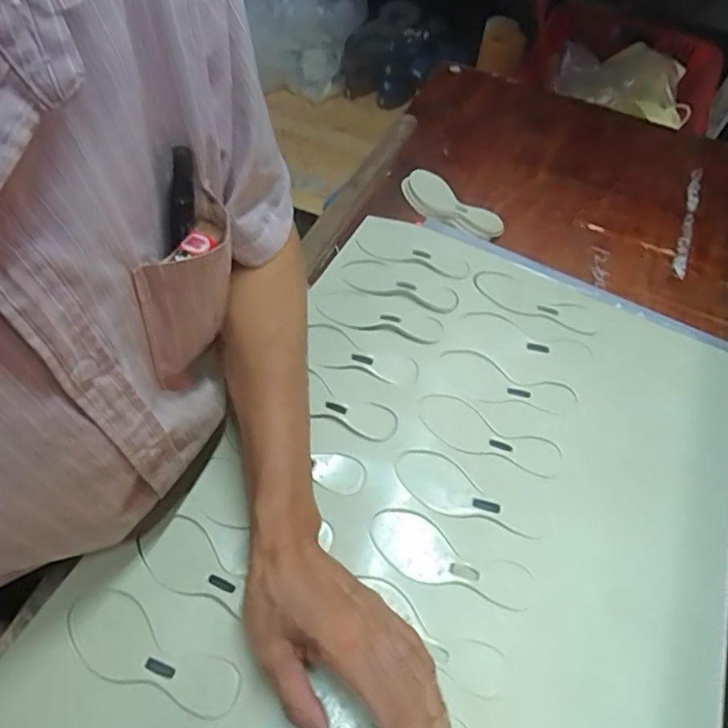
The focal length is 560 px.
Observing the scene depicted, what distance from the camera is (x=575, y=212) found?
765mm

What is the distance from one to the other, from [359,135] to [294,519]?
99.6cm

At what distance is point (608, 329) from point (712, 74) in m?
0.853

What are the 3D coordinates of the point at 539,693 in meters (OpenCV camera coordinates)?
(0.123, 0.229, 0.392)

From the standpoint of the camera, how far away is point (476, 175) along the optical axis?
2.587 ft

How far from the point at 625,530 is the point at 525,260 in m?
0.315

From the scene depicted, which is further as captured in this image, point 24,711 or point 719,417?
point 719,417

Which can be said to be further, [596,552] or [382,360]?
[382,360]

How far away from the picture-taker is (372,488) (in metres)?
0.469

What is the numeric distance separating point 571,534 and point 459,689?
15.3 centimetres

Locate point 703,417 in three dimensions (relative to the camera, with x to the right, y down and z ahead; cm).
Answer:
(32.1, 5.0, 53.3)

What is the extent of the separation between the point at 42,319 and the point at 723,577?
1.654ft

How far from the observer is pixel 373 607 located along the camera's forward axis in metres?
0.378

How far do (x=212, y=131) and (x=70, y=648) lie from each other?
353 mm

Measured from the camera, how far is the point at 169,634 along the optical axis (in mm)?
394

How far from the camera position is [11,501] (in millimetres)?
274

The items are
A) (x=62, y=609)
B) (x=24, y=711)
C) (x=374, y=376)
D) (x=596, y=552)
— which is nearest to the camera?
(x=24, y=711)

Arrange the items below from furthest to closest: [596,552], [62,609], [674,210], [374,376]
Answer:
1. [674,210]
2. [374,376]
3. [596,552]
4. [62,609]

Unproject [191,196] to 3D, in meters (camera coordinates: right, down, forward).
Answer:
(-0.101, -0.097, 0.329)

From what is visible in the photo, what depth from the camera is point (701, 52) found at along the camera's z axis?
1.135 m

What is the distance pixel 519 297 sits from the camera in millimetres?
604

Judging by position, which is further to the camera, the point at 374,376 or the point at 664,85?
the point at 664,85

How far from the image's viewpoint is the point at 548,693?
15.46 inches
